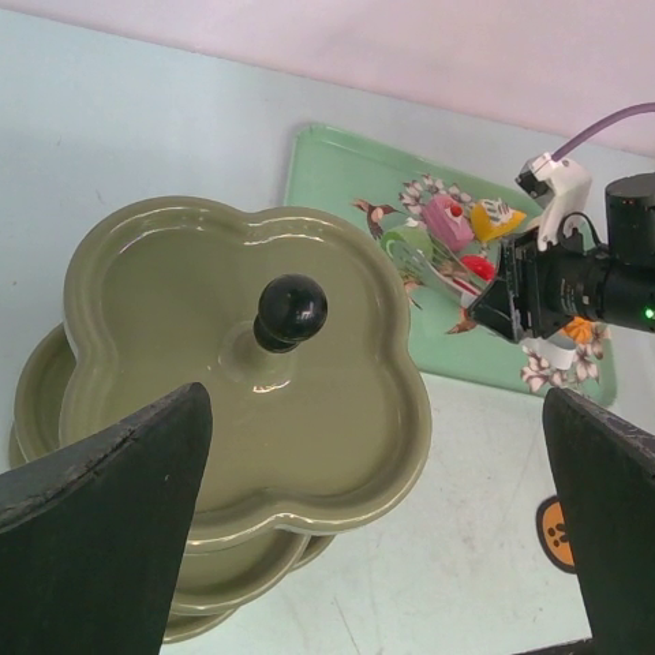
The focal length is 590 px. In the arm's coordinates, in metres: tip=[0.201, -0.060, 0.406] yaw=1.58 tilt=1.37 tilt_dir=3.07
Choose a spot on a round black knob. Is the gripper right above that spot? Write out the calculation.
Round black knob: at (294, 303)
Going straight down, the gripper lands at: (256, 501)
Offset right in the image ≈ -0.004 m
Offset up in the image ≈ 0.068 m
Image right, in the arm's axes = (cos(yaw), sin(yaw)) = (cos(1.58), sin(1.58)) = (-0.009, 1.000)
Image up, in the arm's axes = (-sin(yaw), cos(yaw)) = (-1.000, -0.009)
Move = offset right * image right + offset up * image up = -0.004 * (-0.009, 1.000) + 0.068 * (-1.000, -0.009) = (-0.068, -0.005) m
Goal = tip + move = (0.201, -0.060) + (-0.068, -0.005) = (0.133, -0.065) m
Distance to move = sqrt((-0.068)^2 + (-0.005)^2) = 0.068 m
Lined up (within 0.02 m)? 0.068 >= 0.02, so no
